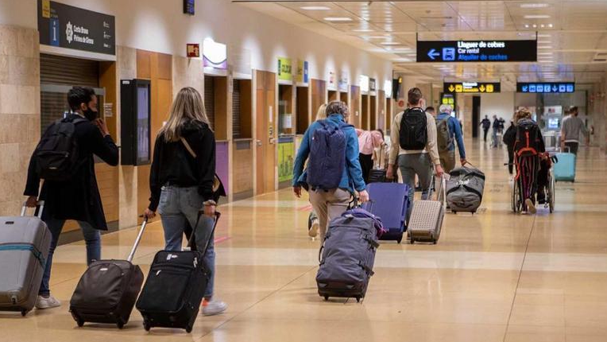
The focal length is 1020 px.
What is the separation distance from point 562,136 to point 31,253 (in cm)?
1939

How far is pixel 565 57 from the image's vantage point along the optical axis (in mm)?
33732

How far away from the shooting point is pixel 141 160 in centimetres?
1359

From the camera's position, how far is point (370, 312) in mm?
7124

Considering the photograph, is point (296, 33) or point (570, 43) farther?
point (570, 43)

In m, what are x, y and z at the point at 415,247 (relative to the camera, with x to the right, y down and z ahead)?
(1.18, 0.81, 10.76)

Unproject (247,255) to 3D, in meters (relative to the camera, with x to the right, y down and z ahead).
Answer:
(-0.57, 0.85, 10.25)

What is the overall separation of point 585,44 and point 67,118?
883 inches

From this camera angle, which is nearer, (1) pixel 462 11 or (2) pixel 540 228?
(2) pixel 540 228

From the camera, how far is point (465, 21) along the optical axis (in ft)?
67.2

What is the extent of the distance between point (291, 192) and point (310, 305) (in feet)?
42.0

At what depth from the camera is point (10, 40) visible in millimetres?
10197

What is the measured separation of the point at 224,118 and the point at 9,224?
10692 millimetres

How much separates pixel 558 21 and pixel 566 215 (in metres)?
7.66

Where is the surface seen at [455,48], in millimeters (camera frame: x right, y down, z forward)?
(3200, -2582, 21385)

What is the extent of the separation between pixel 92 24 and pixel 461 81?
3762 centimetres

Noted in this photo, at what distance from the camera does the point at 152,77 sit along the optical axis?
46.1ft

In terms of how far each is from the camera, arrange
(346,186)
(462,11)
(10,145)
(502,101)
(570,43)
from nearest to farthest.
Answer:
(346,186) → (10,145) → (462,11) → (570,43) → (502,101)

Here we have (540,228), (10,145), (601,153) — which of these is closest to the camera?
(10,145)

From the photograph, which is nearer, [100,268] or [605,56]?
[100,268]

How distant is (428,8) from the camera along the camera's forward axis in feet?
59.6

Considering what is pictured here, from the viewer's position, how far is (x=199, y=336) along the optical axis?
634 centimetres

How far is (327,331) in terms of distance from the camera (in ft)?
21.2
